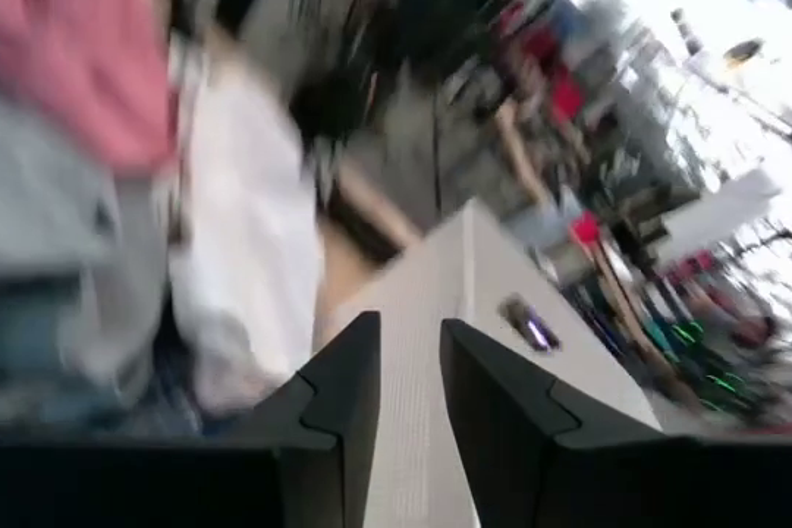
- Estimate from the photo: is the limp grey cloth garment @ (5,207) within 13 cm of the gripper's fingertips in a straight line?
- no
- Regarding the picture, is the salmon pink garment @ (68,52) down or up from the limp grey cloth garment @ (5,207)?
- up
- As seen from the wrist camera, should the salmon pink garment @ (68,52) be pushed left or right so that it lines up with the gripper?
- right
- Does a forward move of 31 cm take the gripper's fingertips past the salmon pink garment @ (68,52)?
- yes
